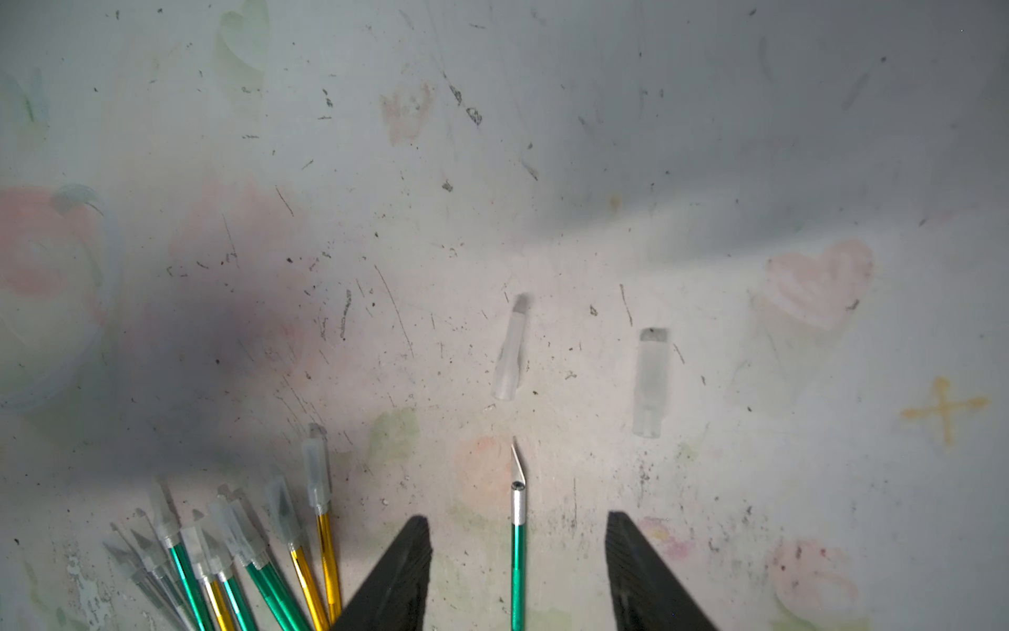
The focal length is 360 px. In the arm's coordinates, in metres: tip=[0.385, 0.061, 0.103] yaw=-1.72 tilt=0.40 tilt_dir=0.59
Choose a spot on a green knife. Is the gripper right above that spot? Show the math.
Green knife: pixel (518, 546)
Spot straight below the gripper: (560, 400)
Gap right in the image ≈ -0.022 m
Gap up in the image ≈ -0.083 m
Image right, in the arm's axes = (cos(yaw), sin(yaw)) = (cos(-1.72), sin(-1.72)) = (-0.149, -0.989)
Image up, in the arm's axes = (-sin(yaw), cos(yaw)) = (0.989, -0.149)
Move = gap right × image right + gap up × image up = -0.022 × (-0.149, -0.989) + (-0.083) × (0.989, -0.149) = (-0.079, 0.034) m
Target = tip + move = (0.385, 0.061) + (-0.079, 0.034) = (0.306, 0.095) m
Length of the move = √((-0.079)² + 0.034²) = 0.086 m
Lined up (within 0.02 m)? 0.086 ≥ 0.02, so no
